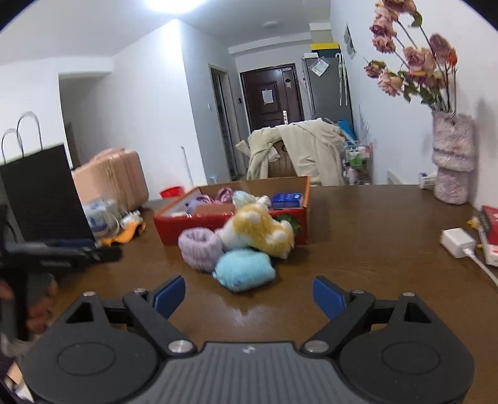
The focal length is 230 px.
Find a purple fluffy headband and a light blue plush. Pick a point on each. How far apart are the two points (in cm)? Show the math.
Purple fluffy headband: pixel (201, 245), depth ≈ 37.0 cm
Light blue plush: pixel (244, 269), depth ≈ 32.2 cm
Difference across the image ≈ 7.7 cm
Depth difference = 37.0 − 32.2 = 4.8 cm
Distance = √(difference across the image² + depth difference²) = √(7.7² + 4.8²) = 9.1 cm
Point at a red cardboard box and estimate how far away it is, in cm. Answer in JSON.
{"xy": [207, 222], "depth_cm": 44.3}
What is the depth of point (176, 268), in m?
0.411
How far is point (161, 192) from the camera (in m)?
3.126
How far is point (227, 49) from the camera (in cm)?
360.4
